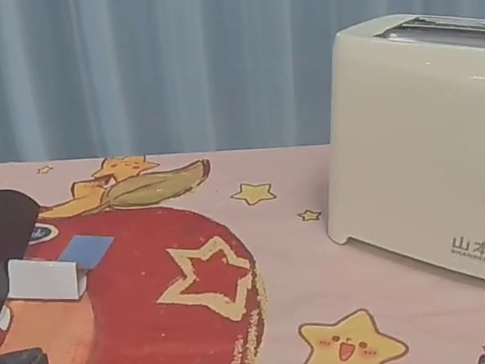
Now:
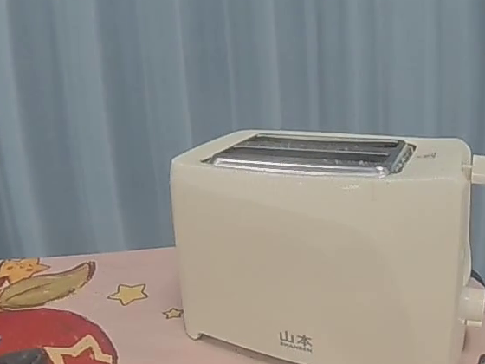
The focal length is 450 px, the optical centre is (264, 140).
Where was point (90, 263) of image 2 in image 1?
[203, 160]
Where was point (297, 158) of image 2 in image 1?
out of view
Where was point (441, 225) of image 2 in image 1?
out of view
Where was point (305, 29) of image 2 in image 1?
out of view
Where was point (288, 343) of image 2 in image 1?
[461, 251]
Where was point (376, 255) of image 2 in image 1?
out of view
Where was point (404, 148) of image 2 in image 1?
out of view
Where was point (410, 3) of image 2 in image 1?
out of view
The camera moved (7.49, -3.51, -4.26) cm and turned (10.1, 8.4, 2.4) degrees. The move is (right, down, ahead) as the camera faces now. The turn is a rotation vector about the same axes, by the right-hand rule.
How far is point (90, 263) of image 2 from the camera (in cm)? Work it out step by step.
In image 1: (203, 160)
Lens distortion: too large to triangulate
Depth ≈ 52.2 cm
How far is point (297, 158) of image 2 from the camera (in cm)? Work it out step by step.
In image 1: out of view, so can't triangulate
Depth ≈ 33.3 cm
